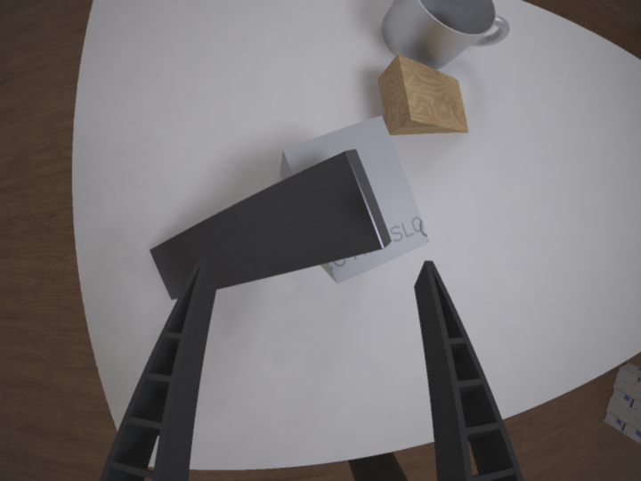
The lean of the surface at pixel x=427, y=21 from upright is 0°.
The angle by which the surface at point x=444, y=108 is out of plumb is 58°.
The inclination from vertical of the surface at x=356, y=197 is 49°.
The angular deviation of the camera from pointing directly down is 9°.
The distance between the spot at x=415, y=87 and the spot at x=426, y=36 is 0.04 metres.
